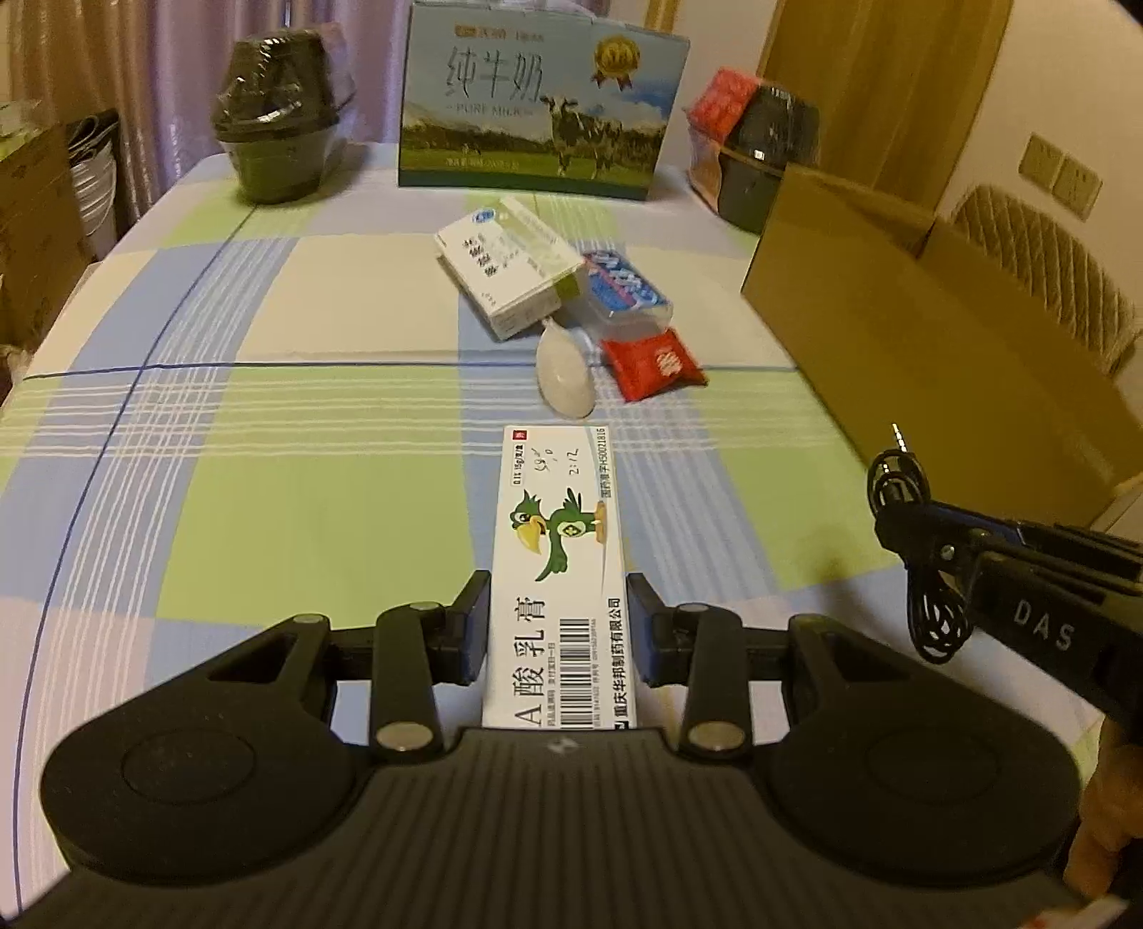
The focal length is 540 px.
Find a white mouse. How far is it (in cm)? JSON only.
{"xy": [565, 376], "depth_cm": 29.8}
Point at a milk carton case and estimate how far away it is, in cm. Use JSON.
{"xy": [540, 108], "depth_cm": 43.7}
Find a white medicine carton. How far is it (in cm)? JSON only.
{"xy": [511, 269], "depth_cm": 32.8}
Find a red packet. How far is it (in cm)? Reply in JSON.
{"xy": [654, 365], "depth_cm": 31.9}
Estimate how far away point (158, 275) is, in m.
0.327
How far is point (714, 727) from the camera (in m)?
0.062
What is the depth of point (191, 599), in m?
0.183
